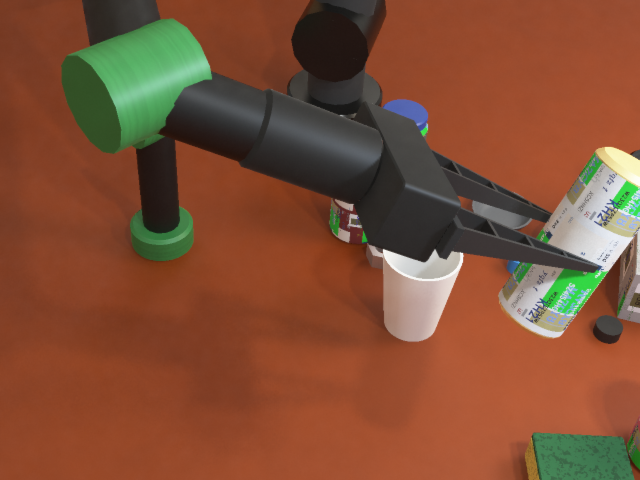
(1) The can at (581, 233): more than 50 inches from the lens or not? Yes or no?
Solution: No.
(2) how far is the cup at (416, 296) from the cap at (607, 329) in real life
(Unit: inches) A rough figure will do.
Solution: Roughly 10 inches in a straight line.
(3) How far from the camera would you say the cap at (607, 329) is in inches? A rough figure will do.
Solution: 42 inches, roughly.
(4) Work out how far the can at (581, 233) is from the surface at (562, 479). (Unit: inches) A rough figure will do.
Solution: They're about 14 inches apart.
(5) I want the one farther from the camera, the surface at (462, 444) or the surface at (351, 91).
Solution: Probably the surface at (351, 91).
(6) Find the distance between the cup at (416, 296) and the camera. (Unit: inches) A rough figure will do.
Solution: Looks like 39 inches.
